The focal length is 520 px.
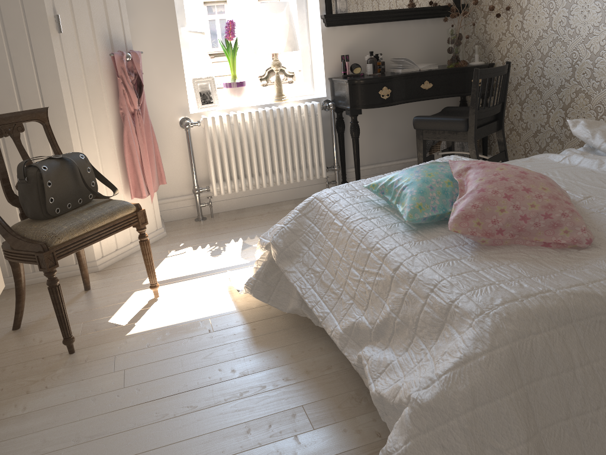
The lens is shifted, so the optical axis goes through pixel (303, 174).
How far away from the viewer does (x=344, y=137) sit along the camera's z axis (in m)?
3.77

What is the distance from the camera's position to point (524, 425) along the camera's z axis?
95 centimetres

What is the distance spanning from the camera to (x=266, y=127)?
341 centimetres

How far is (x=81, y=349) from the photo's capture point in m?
2.02

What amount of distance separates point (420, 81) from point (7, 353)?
8.94ft

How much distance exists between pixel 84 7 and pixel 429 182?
79.5 inches

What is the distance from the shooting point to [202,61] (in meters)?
3.60

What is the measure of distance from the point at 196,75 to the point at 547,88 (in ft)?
7.47

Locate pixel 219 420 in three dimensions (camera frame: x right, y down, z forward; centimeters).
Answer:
(-25, 74, 156)

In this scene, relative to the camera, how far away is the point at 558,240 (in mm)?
1328

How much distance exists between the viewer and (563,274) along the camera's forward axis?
119 centimetres

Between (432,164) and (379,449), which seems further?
(432,164)

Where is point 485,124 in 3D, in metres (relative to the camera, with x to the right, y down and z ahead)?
(1.08, -0.30, 3.08)

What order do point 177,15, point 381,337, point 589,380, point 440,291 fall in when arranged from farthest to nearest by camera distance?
point 177,15 → point 381,337 → point 440,291 → point 589,380

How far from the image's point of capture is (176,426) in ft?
5.10

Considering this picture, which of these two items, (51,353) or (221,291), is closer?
(51,353)

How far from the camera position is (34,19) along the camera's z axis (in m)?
2.45

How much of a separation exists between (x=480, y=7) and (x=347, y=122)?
4.03 feet

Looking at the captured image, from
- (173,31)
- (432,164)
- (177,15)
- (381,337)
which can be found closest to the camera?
(381,337)

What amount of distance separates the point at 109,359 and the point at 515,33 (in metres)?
3.00

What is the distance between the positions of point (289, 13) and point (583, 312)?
2815 mm

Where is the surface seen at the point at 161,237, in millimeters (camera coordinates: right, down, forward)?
(-862, 383, 3177)

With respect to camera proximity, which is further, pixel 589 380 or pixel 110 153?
pixel 110 153
